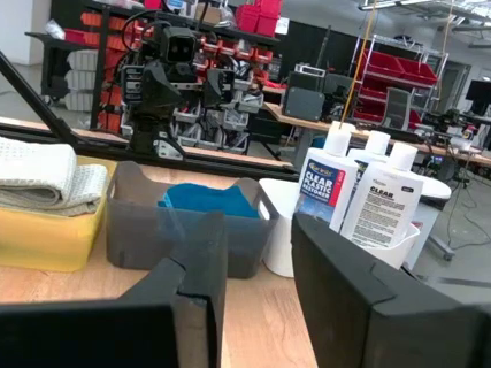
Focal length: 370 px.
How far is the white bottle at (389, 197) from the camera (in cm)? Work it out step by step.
True size ≈ 7.7 cm
Endpoints: (358, 184), (416, 209)
Apparent size = √((416 − 358)² + (209 − 184)²) = 63 px
Depth = focal length × true size / apparent size = 370 × 7.7 / 63 = 45.2 cm
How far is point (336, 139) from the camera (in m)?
0.447
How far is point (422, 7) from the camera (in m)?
5.020
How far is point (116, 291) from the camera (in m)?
0.368
